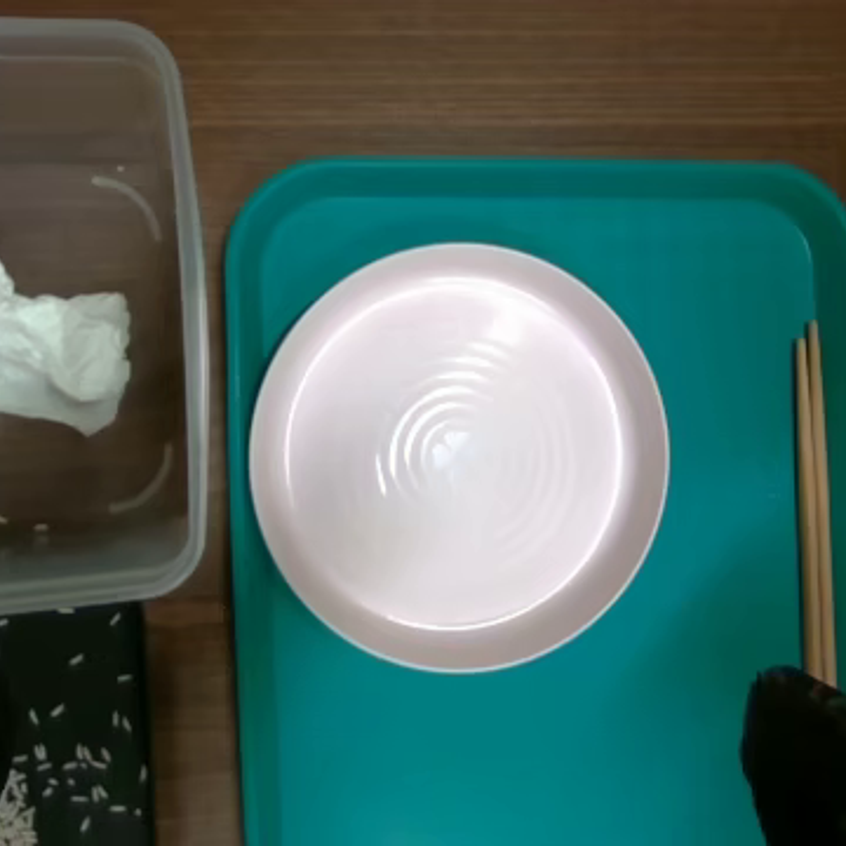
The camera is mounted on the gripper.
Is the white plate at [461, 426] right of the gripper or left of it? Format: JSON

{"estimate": "right"}

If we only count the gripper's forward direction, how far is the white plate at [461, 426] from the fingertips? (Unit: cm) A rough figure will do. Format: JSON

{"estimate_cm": 24}

